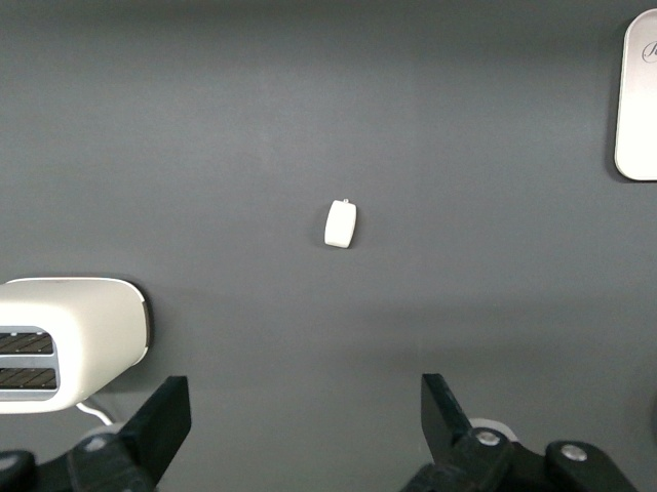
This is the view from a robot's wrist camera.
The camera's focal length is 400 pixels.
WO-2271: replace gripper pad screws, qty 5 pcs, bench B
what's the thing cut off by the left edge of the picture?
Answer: It's a cream-white toaster.
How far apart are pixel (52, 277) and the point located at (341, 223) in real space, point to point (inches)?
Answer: 17.4 in.
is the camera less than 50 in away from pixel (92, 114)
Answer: Yes.
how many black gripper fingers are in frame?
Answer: Two
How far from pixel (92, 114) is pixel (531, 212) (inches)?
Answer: 25.2 in.
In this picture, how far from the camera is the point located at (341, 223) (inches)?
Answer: 21.2 in.
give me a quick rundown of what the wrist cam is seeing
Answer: A plain dark grey surface with a small white object with a tiny nub on top near the middle. A cream-white toaster is partly in view at the left, and a white round-cornered item with script lettering is cut off at the top right. Two black gripper fingers show along the bottom.
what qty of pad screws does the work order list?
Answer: 5 pcs
